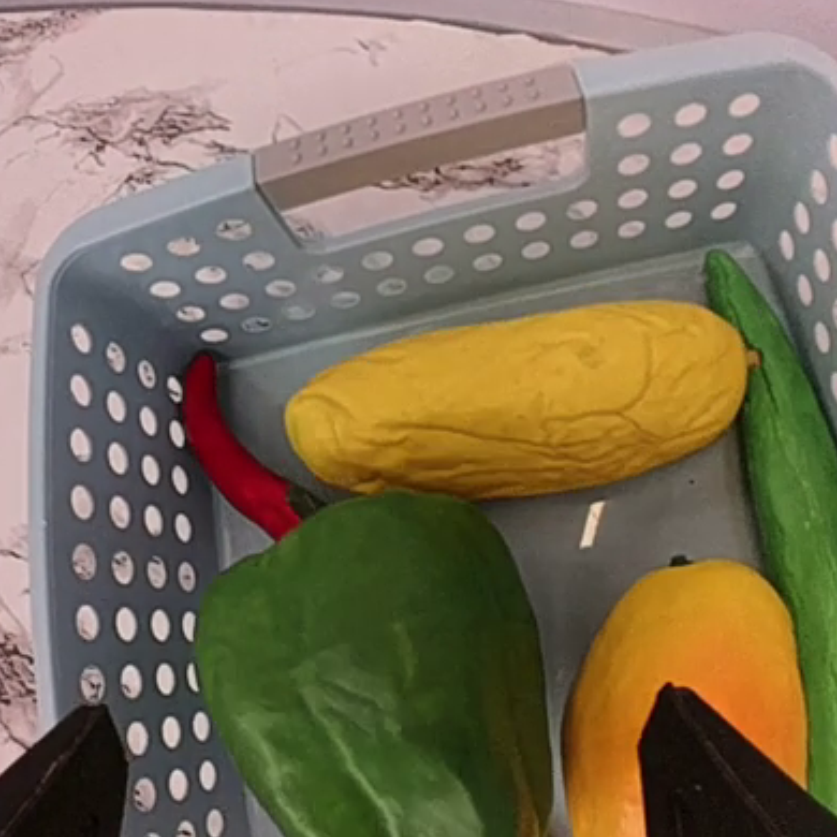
**Looking through the wrist camera, do I go up or down to face the basket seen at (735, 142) head-on?**
up

**Which way, and how far, should the hand shift sideways to be centered on the basket in cm? A rough figure will do. Use signs: + is right.**
+9

**In the approach direction, what's the distance between the fingertips and the green pepper seen at (368, 651) in cm? A rough figure will do.**
3

**how far do the fingers have to go forward to get to the basket
(in cm) A rough figure will do.**
12

**With a tolerance of 3 cm, is the gripper pointed at the green pepper seen at (368, 651)? Reply YES or NO.**
YES

